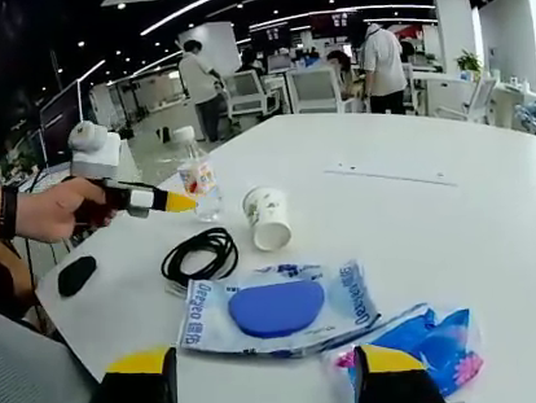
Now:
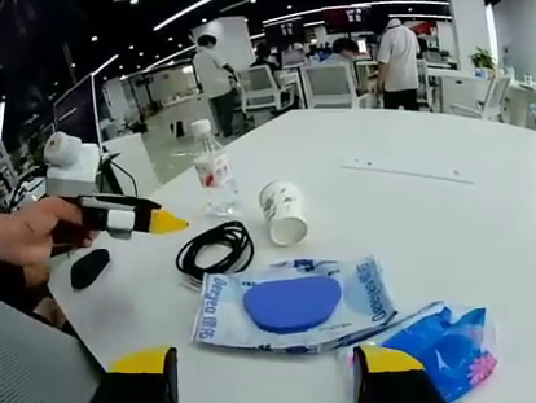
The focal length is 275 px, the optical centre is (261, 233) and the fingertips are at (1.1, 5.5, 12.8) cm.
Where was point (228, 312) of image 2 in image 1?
[213, 318]
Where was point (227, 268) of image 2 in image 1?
[212, 274]
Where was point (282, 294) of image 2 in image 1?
[267, 299]
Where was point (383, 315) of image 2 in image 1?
[366, 318]
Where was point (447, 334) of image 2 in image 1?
[431, 336]
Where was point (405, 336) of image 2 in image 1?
[390, 338]
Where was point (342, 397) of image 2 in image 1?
[329, 400]
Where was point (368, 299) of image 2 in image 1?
[351, 303]
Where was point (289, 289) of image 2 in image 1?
[273, 294]
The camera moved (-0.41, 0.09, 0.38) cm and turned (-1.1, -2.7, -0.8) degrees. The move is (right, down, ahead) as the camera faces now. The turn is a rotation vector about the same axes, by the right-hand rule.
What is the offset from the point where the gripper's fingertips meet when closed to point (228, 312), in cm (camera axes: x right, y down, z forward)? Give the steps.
Match in image 1: (213, 318)
Lens distortion: small
Corrected for the turn = (213, 318) rotated by (1.1, 2.7, 0.8) degrees = (225, 311)
Shift in x = 225 - 228 = -3 px, too small to triangulate
Estimated depth: about 29.8 cm
Right of the camera: about -3.7 cm
Down from the camera: about 8.9 cm
From the fingertips = (right, down, depth) - fingertips = (-3.7, 8.9, 29.8) - (1.1, 5.5, 12.8) = (-4.8, 3.4, 17.0) cm
Between the fingers? no
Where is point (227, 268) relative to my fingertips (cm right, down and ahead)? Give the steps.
Match in image 1: (212, 274)
Lens distortion: small
Corrected for the turn = (212, 274) rotated by (1.1, 2.7, 0.8) degrees = (225, 268)
Shift in x = 225 - 227 = -2 px, too small to triangulate
Estimated depth: about 36.5 cm
Right of the camera = (x - centre x) * depth / focal length = (227 - 261) * 36.5 / 275 = -4.5 cm
Down from the camera = (y - centre y) * depth / focal length = (268 - 233) * 36.5 / 275 = 4.6 cm
From the fingertips = (right, down, depth) - fingertips = (-4.5, 4.6, 36.5) - (1.1, 5.5, 12.8) = (-5.6, -0.9, 23.7) cm
Between the fingers? no
